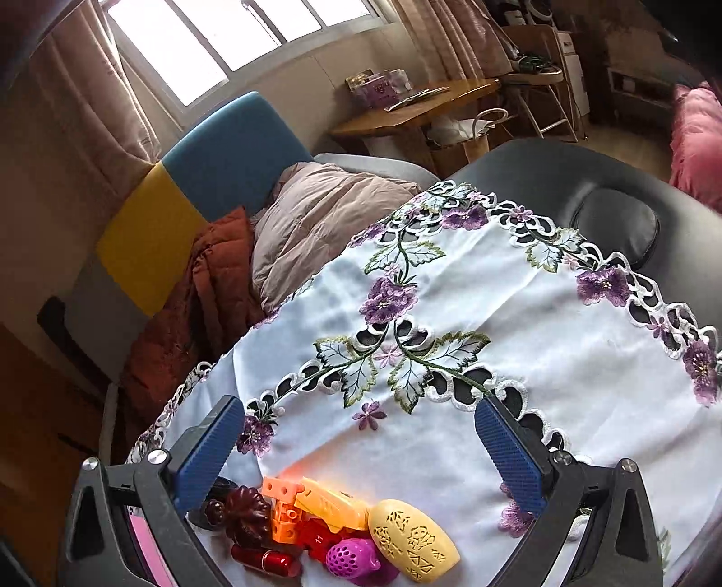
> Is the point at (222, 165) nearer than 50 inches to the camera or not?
yes
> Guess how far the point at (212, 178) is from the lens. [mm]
roughly 676 millimeters
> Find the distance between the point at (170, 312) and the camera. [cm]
roughly 65 centimeters
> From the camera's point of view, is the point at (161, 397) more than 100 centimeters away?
no
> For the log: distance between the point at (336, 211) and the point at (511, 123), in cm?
roughly 135 centimeters
